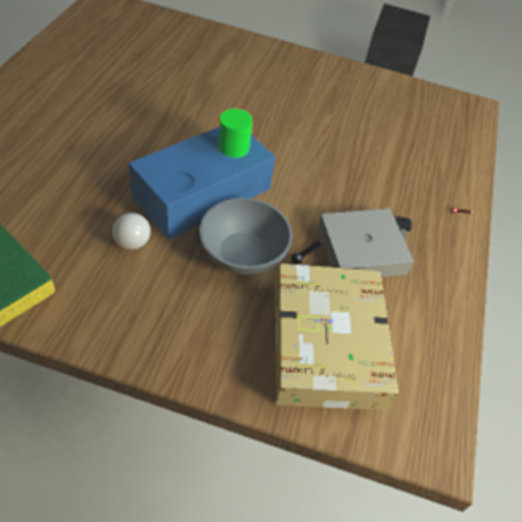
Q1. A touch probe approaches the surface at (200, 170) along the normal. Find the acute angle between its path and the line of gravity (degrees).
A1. 1°

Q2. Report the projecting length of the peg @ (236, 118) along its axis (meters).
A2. 0.046 meters

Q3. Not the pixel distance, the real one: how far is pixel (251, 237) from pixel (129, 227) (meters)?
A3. 0.152 meters

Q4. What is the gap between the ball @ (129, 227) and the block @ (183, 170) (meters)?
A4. 0.017 meters

